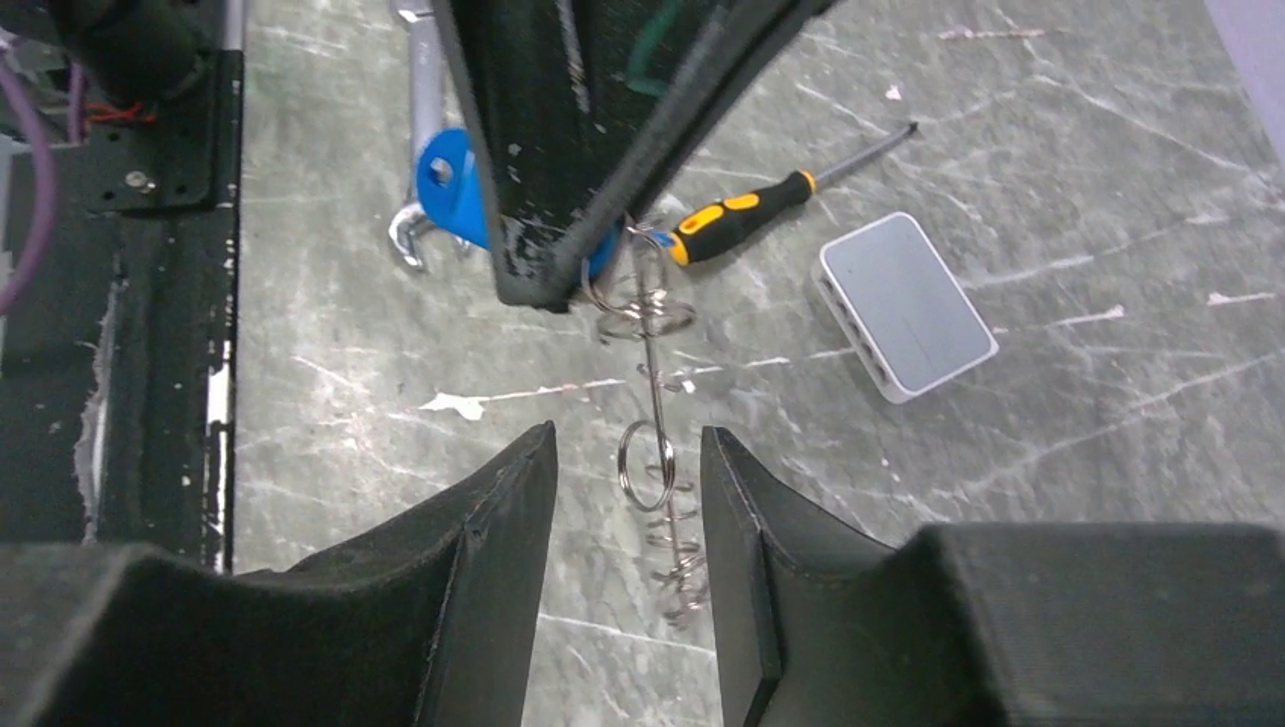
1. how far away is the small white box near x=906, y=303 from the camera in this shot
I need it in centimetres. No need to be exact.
~39cm
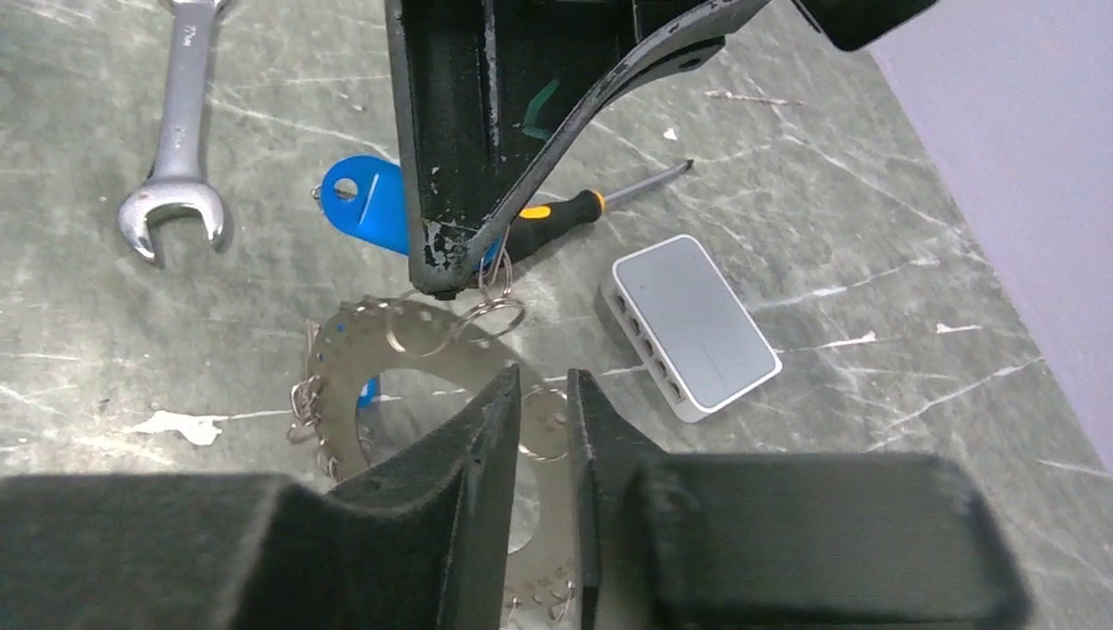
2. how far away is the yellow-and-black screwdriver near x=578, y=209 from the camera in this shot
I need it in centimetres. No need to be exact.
~35cm
